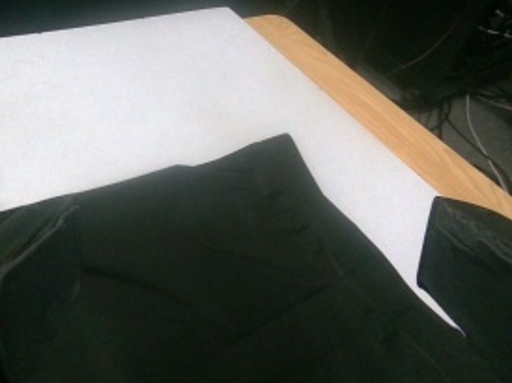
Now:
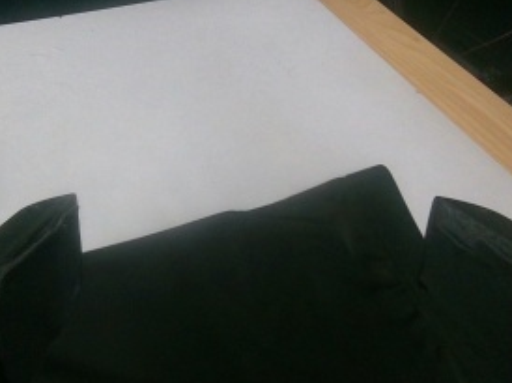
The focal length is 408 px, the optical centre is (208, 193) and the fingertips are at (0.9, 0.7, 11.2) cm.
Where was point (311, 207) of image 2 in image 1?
[236, 162]
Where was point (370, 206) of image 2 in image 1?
[279, 161]
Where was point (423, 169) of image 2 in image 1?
[320, 141]
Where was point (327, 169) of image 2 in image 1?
[250, 139]
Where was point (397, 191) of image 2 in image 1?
[297, 152]
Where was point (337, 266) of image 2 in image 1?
[255, 199]
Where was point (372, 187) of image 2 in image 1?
[280, 149]
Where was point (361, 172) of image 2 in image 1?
[272, 139]
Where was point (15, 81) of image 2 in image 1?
[6, 80]
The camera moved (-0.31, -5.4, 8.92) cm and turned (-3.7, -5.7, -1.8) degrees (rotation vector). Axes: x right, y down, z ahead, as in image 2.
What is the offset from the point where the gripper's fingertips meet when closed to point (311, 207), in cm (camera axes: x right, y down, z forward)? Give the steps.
In image 1: (236, 162)
Lens distortion: small
Without the rotation = (236, 162) rotated by (3.7, 5.7, 1.8) degrees = (279, 136)
Parallax in y = 136 - 207 = -71 px
Pixels from centre = 136 - 193 = -57 px
Depth = (focal length · move down - pixels from centre · move ahead) / parallax = (408 · (-5.4) - (-57) · 8.92) / (-71) = (-2203.2 - (-508.44)) / (-71) = -1694.76 / (-71) = 23.9 cm
Right of the camera = (x - centre x) · depth / focal length = (311 - 208) · 23.9 / 408 = 6.0 cm
Down from the camera = (y - centre y) · depth / focal length = (207 - 193) · 23.9 / 408 = 0.8 cm
From the fingertips = (right, down, depth) - fingertips = (6.0, 0.8, 23.9) - (0.9, 0.7, 11.2) = (5.1, 0.1, 12.7) cm
Would closing now pinch that exact spot? no
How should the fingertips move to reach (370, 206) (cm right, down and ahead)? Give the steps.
In image 1: (279, 161)
Lens distortion: small
Without the rotation = (279, 161) rotated by (3.7, 5.7, 1.8) degrees = (324, 136)
Parallax in y = 136 - 206 = -70 px
Pixels from centre = 136 - 193 = -57 px
Depth = (focal length · move down - pixels from centre · move ahead) / parallax = (408 · (-5.4) - (-57) · 8.92) / (-70) = (-2203.2 - (-508.44)) / (-70) = -1694.76 / (-70) = 24.2 cm
Right of the camera = (x - centre x) · depth / focal length = (370 - 208) · 24.2 / 408 = 9.6 cm
Down from the camera = (y - centre y) · depth / focal length = (206 - 193) · 24.2 / 408 = 0.8 cm
From the fingertips = (right, down, depth) - fingertips = (9.6, 0.8, 24.2) - (0.9, 0.7, 11.2) = (8.7, 0.1, 13.0) cm
Would closing now pinch that exact spot? no
